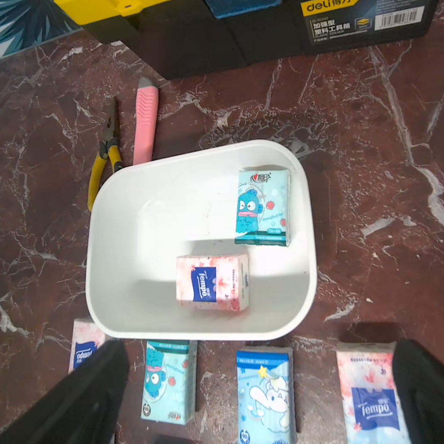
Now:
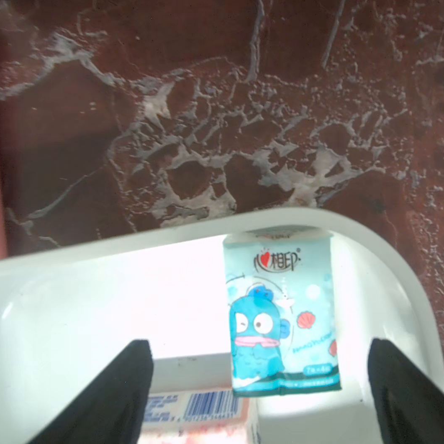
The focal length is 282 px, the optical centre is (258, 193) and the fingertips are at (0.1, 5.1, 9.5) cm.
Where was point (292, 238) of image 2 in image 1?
[269, 170]
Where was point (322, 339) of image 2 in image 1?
[277, 215]
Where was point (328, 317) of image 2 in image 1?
[281, 206]
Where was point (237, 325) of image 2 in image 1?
[240, 206]
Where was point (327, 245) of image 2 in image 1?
[284, 174]
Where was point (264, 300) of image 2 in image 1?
[252, 195]
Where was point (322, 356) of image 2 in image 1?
[276, 224]
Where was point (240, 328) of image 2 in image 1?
[241, 207]
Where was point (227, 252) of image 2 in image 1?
[240, 174]
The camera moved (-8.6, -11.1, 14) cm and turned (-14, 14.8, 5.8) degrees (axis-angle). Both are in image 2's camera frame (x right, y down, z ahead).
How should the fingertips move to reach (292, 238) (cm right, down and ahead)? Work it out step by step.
Same point in image 1: (269, 170)
Lens distortion: small
Without the rotation = (269, 170) rotated by (14, -14.8, -5.8) degrees = (187, 99)
Shift in y = 99 - 238 = -139 px
Pixels from centre = 99 - 193 = -94 px
Depth = (focal length · move down - pixels from centre · move ahead) / shift = (282 · (-11.1) - (-94) · 14) / (-139) = (-3130.2 - (-1316)) / (-139) = -1814.2 / (-139) = 13.1 cm
Right of the camera ≈ 1.6 cm
Down from the camera ≈ 1.9 cm
Offset = (right, down, depth) - fingertips = (1.6, 1.9, 13.1) - (0.1, 5.1, 9.5) = (1.5, -3.2, 3.6) cm
Between the fingers? no
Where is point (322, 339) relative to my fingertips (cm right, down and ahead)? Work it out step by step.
Same point in image 1: (277, 215)
Lens distortion: small
Without the rotation = (277, 215) rotated by (14, -14.8, -5.8) degrees = (202, 147)
Shift in y = 147 - 339 = -192 px
Pixels from centre = 147 - 193 = -46 px
Depth = (focal length · move down - pixels from centre · move ahead) / shift = (282 · (-11.1) - (-46) · 14) / (-192) = (-3130.2 - (-644)) / (-192) = -2486.2 / (-192) = 12.9 cm
Right of the camera ≈ 3.0 cm
Down from the camera ≈ 6.3 cm
Offset = (right, down, depth) - fingertips = (3.0, 6.3, 12.9) - (0.1, 5.1, 9.5) = (2.9, 1.2, 3.4) cm
Between the fingers? no
